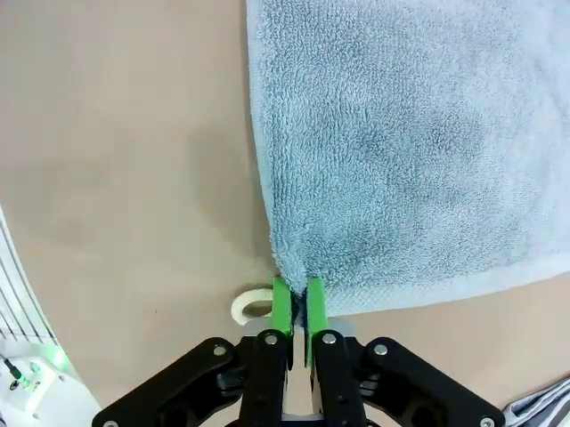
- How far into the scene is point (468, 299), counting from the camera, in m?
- 0.174 m.
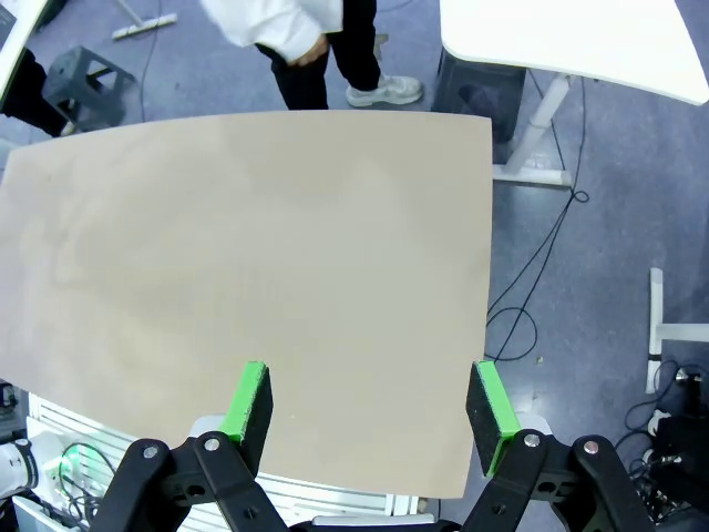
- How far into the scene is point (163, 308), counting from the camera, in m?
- 0.633 m.
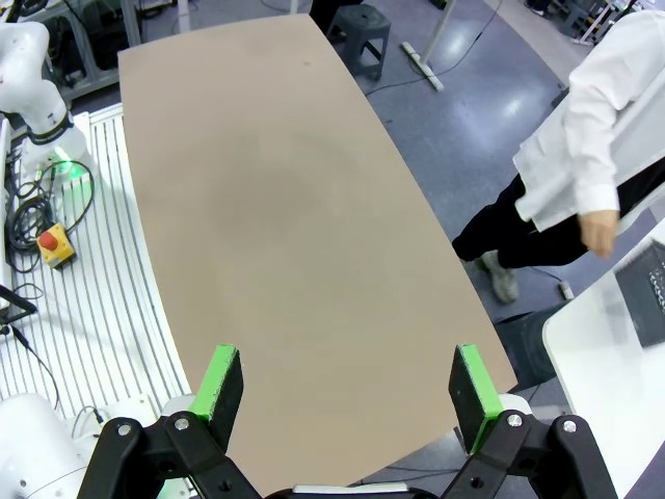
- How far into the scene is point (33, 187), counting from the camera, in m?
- 0.733 m.
